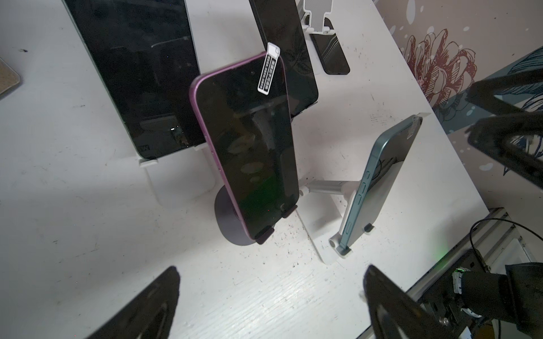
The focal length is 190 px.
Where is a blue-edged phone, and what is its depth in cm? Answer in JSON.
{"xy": [391, 149], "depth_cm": 15.9}
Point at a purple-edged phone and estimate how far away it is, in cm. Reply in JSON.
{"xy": [244, 118], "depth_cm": 13.1}
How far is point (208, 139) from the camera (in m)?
0.121
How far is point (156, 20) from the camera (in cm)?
13.8
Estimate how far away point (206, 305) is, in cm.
21.0
